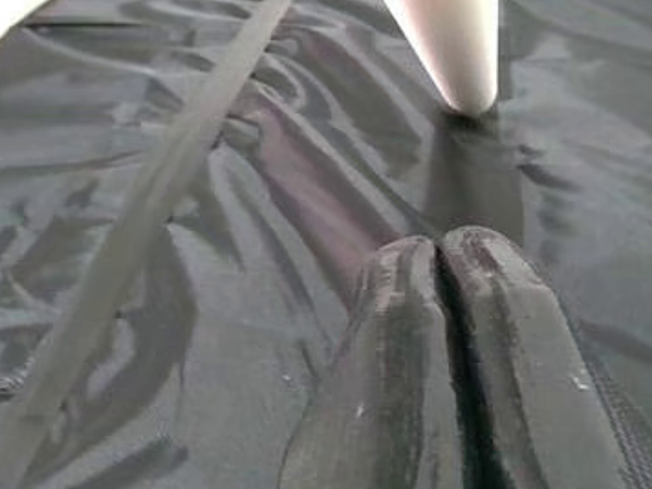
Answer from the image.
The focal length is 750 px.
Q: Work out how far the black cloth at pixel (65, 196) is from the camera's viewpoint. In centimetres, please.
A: 22.6 cm
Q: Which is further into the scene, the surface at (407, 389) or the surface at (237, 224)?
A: the surface at (237, 224)
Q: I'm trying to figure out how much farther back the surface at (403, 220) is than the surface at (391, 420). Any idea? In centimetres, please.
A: 14.1 cm
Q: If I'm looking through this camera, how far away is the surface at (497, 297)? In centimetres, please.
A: 7.2 cm
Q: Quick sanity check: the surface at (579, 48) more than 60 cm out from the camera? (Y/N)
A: N
